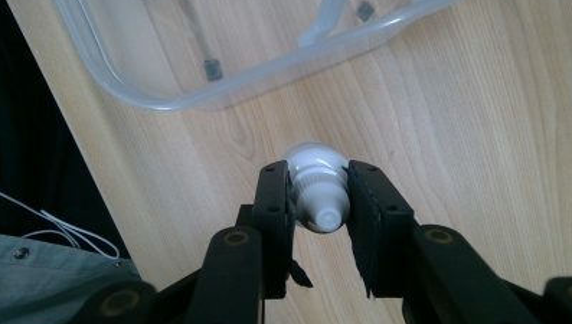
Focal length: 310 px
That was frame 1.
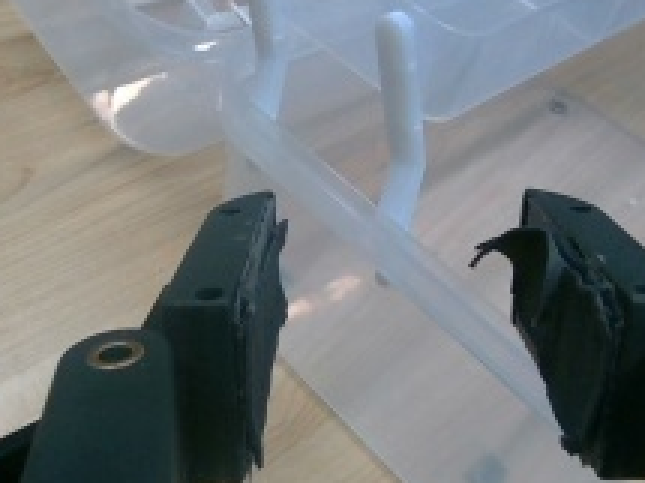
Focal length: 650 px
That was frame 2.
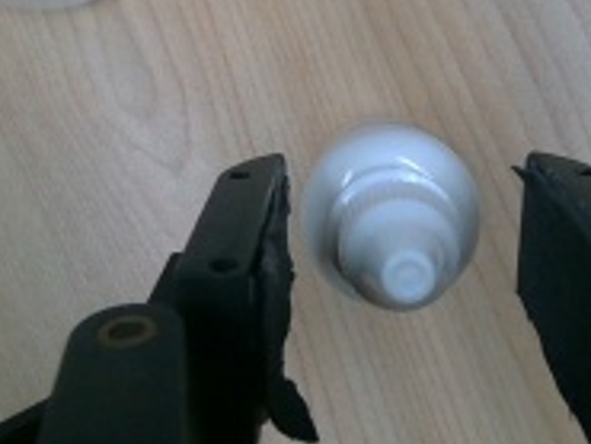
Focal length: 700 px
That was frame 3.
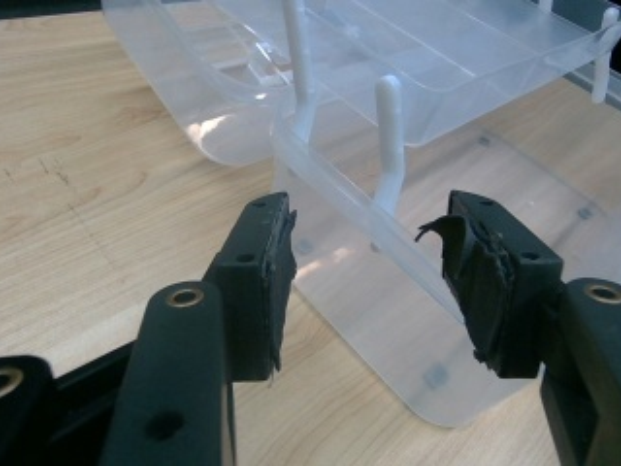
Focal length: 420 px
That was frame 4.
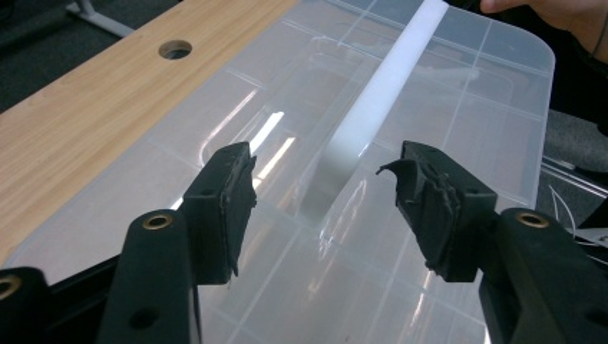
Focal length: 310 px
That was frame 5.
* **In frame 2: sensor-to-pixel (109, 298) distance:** 27 cm
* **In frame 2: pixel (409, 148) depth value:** 18 cm
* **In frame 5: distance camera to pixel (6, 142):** 36 cm
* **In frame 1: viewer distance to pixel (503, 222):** 25 cm
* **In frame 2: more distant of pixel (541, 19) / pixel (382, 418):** pixel (382, 418)
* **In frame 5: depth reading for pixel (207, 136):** 38 cm
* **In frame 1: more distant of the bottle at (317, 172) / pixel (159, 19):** pixel (159, 19)
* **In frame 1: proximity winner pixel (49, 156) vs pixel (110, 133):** pixel (110, 133)
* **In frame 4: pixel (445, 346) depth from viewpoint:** 26 cm
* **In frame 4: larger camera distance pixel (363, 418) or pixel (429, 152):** pixel (429, 152)
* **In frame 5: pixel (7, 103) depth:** 123 cm
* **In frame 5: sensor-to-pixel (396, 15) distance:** 56 cm
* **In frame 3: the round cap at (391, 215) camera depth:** 9 cm
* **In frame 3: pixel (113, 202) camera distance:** 17 cm
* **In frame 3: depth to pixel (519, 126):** 16 cm
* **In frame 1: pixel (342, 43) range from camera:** 23 cm
